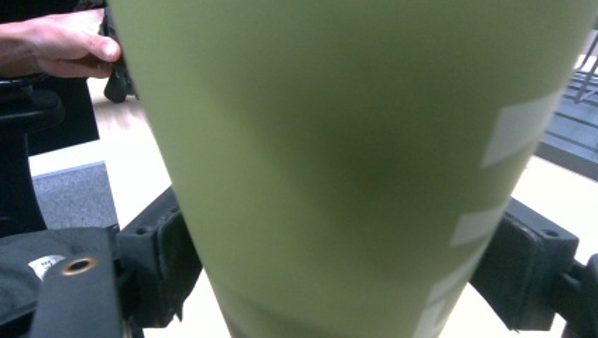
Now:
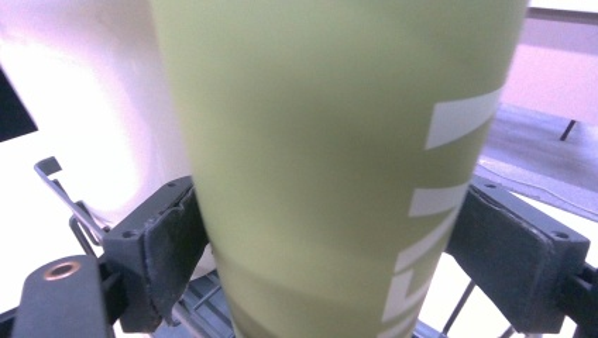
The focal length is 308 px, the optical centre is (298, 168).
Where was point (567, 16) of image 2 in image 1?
out of view
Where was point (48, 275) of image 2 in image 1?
on the gripper
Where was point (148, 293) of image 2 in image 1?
on the gripper
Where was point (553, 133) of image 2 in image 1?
out of view
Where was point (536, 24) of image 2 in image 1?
out of view
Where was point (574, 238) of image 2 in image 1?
on the gripper
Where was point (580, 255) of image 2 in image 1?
on the gripper
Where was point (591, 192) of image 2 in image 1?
out of view
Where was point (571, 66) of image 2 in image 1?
out of view
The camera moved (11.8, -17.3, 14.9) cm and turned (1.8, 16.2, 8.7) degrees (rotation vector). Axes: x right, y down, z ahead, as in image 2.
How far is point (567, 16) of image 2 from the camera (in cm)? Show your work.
Match in image 1: out of view, so can't triangulate
Estimated depth ≈ 104.3 cm
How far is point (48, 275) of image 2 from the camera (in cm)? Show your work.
Match in image 1: it moves with the camera, so can't triangulate
Estimated depth ≈ 5.8 cm
